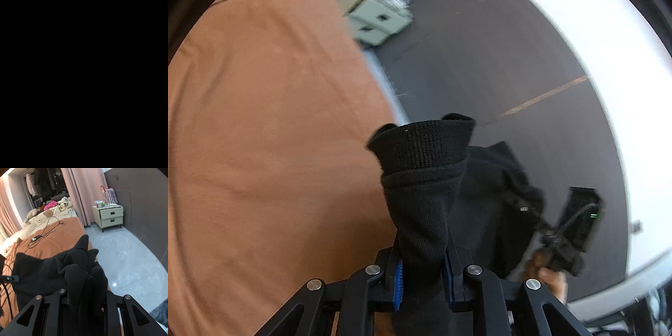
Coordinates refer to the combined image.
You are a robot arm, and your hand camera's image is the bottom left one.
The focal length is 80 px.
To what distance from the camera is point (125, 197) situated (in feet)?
3.352

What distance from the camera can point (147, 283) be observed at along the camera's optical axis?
20.56 inches

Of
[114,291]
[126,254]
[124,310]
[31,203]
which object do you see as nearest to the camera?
[124,310]

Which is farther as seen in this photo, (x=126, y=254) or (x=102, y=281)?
(x=126, y=254)

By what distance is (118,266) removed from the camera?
760mm

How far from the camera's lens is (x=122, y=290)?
56.5 centimetres

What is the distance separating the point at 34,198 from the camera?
1760 mm

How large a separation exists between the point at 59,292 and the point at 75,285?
26 millimetres

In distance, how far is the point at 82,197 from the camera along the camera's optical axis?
1308mm

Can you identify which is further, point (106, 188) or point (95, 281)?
point (106, 188)

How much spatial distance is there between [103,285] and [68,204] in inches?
69.80

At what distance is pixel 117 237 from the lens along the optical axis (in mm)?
1139

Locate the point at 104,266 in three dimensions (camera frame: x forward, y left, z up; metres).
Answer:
(0.802, -0.208, -0.150)

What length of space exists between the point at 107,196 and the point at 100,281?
169.7cm

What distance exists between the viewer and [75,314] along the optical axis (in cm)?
6.0

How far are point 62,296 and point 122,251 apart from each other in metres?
0.971

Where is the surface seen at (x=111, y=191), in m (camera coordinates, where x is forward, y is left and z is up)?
(1.186, -0.537, 1.192)
